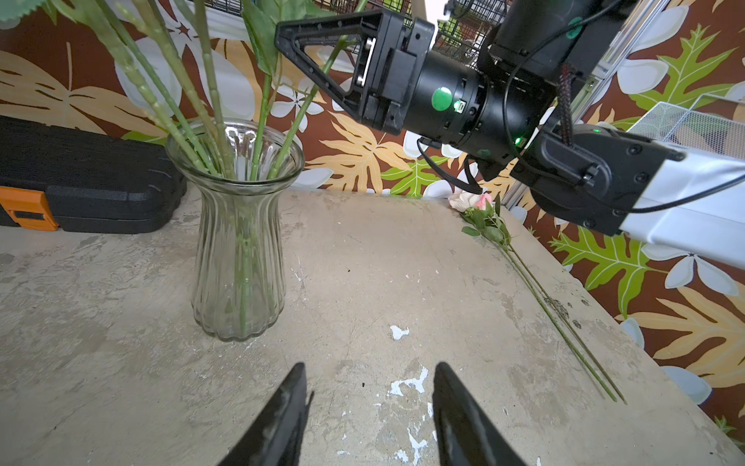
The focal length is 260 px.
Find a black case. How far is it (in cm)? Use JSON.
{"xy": [112, 185], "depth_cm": 32.5}
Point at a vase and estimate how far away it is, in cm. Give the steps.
Location: (239, 282)
Opposite edges: (229, 120), (264, 331)
Span in the image = √((264 − 229)² + (331 − 120)²) = 214 px
Actual span ≈ 22.2 cm
Distance = focal length × actual span ÷ span in the image = 260 × 22.2 ÷ 214 = 27.0 cm
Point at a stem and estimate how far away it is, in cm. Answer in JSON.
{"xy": [562, 316], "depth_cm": 52.9}
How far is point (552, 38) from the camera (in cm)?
16.0
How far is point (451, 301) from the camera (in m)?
0.464
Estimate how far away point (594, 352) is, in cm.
48.5
